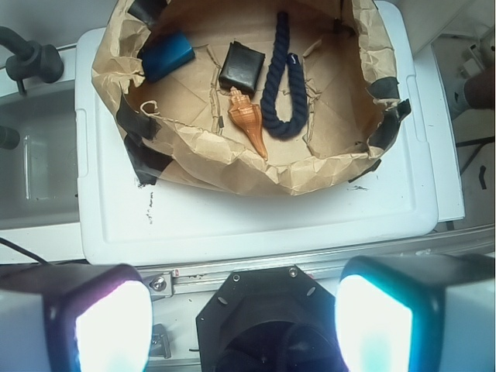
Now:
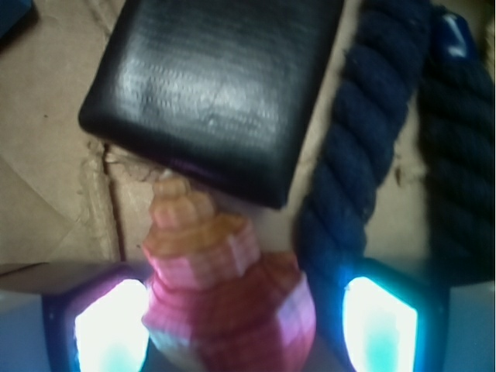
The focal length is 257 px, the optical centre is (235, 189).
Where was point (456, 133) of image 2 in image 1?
[294, 80]
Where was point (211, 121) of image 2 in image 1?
[240, 78]
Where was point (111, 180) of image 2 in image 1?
[217, 94]
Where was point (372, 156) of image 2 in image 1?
[274, 86]
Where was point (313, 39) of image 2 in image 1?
[258, 63]
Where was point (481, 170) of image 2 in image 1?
[299, 87]
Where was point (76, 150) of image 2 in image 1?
[208, 88]
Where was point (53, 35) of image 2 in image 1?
[200, 62]
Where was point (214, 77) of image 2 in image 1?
[241, 70]
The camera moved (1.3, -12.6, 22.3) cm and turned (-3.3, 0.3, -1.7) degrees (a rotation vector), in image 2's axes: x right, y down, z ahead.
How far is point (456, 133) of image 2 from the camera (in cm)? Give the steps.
Same point in image 1: (294, 80)
Lens distortion: too large to triangulate
Estimated depth ≈ 6.1 cm
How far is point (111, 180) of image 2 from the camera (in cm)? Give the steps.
Same point in image 1: (217, 94)
Lens distortion: small
With the camera's turn undone = (217, 94) rotated by (3.3, -0.3, 1.7) degrees = (218, 76)
Parallax in x = 218 - 111 = 107 px
Pixels from centre = 218 - 235 = -17 px
Depth = (focal length × move right - pixels from centre × move ahead) / parallax = (257 × 1.3 - (-17) × 22.3) / 107 = (334.1 - (-379.1)) / 107 = 713.2 / 107 = 6.7 cm
